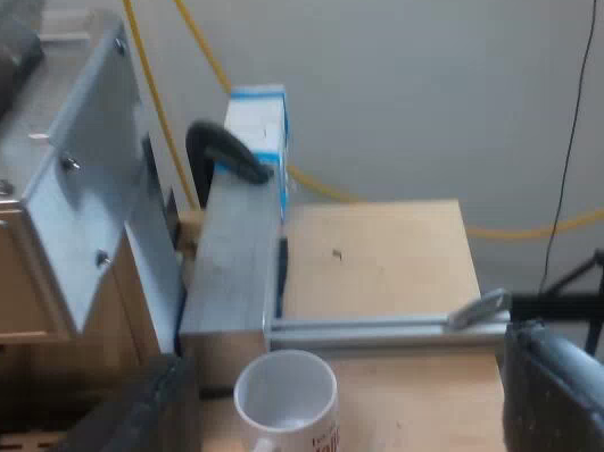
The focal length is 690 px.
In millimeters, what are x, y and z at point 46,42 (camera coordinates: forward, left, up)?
(527, 188, 136)

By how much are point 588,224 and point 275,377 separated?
112.7cm

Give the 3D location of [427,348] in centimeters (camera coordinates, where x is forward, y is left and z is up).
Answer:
(68.5, -12.4, -12.2)

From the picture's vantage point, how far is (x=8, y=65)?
444 millimetres

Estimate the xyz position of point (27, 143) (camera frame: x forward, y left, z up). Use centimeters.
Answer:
(40.9, 15.7, 4.7)

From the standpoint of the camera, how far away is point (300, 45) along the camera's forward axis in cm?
127.5

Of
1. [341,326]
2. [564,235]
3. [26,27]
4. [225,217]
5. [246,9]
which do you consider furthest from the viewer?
[564,235]

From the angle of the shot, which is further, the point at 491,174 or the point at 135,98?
the point at 491,174

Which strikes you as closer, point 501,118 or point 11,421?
point 11,421

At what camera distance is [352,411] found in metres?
0.641

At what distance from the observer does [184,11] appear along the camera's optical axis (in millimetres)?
1231

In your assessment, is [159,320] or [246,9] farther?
[246,9]

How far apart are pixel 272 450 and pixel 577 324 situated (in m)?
1.391

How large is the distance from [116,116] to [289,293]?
0.324m

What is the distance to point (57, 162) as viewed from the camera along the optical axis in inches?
16.05

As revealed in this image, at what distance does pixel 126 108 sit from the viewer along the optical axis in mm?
550

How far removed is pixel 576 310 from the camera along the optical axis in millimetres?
1686

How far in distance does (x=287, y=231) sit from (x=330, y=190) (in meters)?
0.592

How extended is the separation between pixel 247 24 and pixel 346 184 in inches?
15.14

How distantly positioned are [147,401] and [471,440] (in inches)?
22.20

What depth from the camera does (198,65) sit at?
51.16 inches

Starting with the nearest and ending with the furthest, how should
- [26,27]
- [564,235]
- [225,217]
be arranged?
[26,27] → [225,217] → [564,235]

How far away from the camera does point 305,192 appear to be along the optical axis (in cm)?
146.0
